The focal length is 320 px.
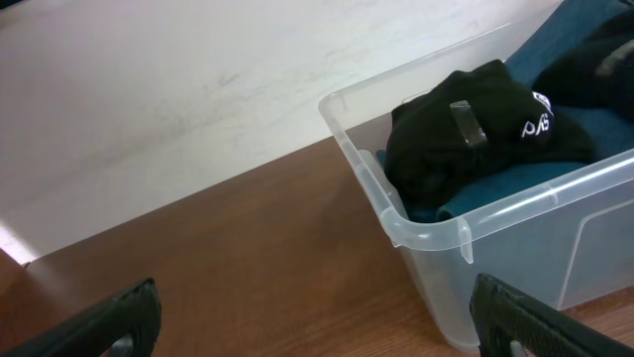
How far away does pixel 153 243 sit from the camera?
0.522 meters

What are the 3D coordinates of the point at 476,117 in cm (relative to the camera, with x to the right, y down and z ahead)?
(11.2, -4.4, 22.6)

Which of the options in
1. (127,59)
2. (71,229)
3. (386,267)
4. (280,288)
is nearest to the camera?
(386,267)

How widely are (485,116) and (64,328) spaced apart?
0.243m

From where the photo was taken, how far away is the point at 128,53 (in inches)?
20.11

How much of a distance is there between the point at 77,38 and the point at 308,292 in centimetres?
51.9

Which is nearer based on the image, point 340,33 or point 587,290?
point 587,290

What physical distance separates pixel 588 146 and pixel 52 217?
2.606ft

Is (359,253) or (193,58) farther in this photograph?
(193,58)

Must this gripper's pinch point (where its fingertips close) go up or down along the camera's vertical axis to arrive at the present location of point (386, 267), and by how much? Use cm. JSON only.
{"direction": "down", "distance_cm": 5.2}

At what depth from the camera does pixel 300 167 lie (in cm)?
56.4

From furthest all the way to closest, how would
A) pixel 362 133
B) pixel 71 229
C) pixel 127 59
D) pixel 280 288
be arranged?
pixel 71 229
pixel 127 59
pixel 362 133
pixel 280 288

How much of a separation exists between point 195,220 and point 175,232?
3.6 cm

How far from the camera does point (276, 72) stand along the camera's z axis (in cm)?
56.2

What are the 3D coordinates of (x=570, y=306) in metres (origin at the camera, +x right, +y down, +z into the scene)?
(0.180, 0.091, 0.227)

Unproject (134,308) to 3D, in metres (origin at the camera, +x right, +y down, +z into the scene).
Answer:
(-0.047, 0.033, 0.082)

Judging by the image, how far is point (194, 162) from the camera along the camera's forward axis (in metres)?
0.605

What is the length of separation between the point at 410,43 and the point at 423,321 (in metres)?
0.489

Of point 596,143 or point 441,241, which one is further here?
point 596,143

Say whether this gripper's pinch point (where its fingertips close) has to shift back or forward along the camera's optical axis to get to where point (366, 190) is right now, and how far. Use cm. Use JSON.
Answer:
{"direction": "forward", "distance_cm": 10.3}

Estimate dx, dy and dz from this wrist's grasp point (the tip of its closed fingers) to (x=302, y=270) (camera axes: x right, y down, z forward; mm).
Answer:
(-16, 66, 258)

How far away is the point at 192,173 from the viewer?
0.614 metres

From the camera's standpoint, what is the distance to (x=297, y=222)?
43.0 centimetres

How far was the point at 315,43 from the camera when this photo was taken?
0.551m

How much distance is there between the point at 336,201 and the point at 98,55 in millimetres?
443

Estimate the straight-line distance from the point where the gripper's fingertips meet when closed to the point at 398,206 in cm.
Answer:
12.3

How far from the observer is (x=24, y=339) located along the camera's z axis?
1.385ft
